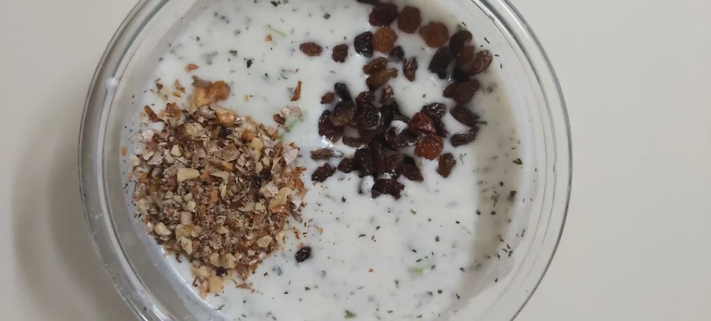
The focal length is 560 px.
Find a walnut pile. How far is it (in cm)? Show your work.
Location: (216, 185)
Edges: (195, 77), (246, 286)
Size in the image = √((246 − 195)² + (286 − 77)²) = 215 px
Physical size ≈ 9.3 cm
Depth = focal length × physical size / size in the image = 560 × 9.3 / 215 = 24.2 cm
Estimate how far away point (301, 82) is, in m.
0.240
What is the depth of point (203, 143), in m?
0.239
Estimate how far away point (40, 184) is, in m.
0.259
